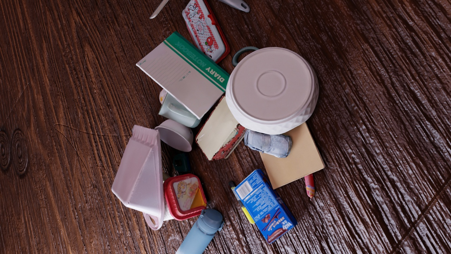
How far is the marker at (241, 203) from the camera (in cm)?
82.2
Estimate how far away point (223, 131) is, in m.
0.77
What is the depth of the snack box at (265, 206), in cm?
77.5
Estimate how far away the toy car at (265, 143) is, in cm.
74.9
